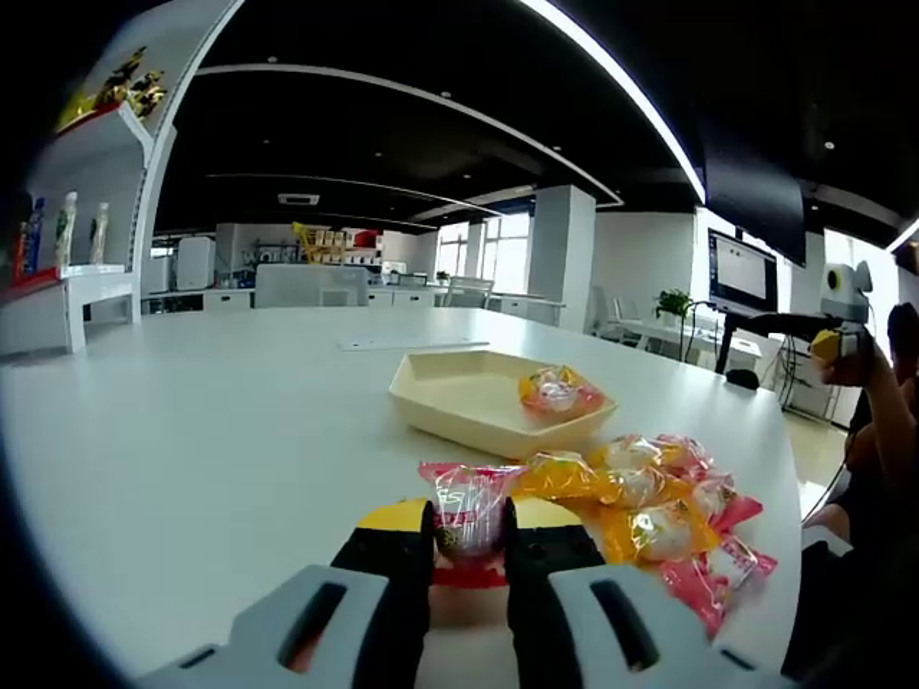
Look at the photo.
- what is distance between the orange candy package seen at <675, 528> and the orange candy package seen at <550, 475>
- I'd say 78mm.
